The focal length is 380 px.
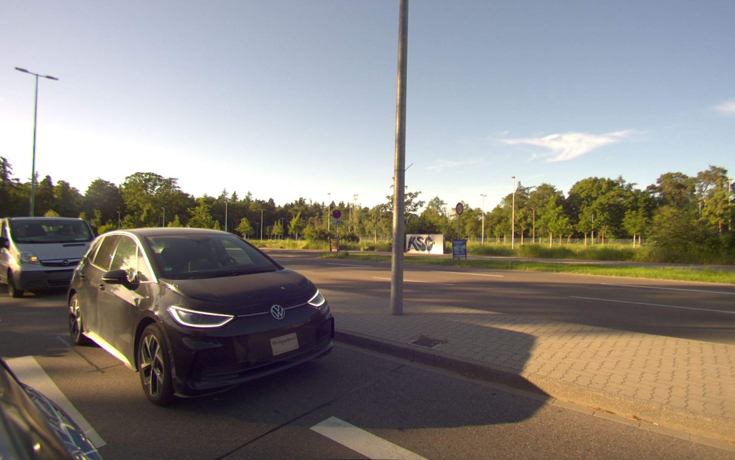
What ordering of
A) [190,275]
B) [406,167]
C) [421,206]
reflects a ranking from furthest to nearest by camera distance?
[421,206] → [406,167] → [190,275]

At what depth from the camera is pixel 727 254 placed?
19025 millimetres

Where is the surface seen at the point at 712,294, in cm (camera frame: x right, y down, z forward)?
(848, 155, 924)

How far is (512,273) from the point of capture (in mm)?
15168

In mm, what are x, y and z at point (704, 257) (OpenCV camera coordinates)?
(17235, 1381, 19231)

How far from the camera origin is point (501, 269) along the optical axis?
1682 centimetres

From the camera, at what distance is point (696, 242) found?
19689 millimetres

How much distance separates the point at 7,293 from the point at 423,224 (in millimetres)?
25517

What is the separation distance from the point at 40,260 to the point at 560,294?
40.6ft

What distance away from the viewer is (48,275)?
9133 mm

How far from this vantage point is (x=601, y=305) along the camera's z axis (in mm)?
7585

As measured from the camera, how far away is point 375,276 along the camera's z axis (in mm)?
13125

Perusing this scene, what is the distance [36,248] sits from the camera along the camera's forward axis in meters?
9.32

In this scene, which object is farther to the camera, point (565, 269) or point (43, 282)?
point (565, 269)

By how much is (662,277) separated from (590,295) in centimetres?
658

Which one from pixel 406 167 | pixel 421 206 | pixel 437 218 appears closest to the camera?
pixel 406 167

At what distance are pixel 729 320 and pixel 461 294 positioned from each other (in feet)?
15.0

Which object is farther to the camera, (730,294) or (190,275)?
(730,294)

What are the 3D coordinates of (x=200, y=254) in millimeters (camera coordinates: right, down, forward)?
(-2205, 345, 5233)

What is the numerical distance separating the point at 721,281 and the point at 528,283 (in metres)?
6.64

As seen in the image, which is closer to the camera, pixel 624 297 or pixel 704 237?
pixel 624 297

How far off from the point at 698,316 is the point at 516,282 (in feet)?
16.6

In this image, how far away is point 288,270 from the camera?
14.4 feet
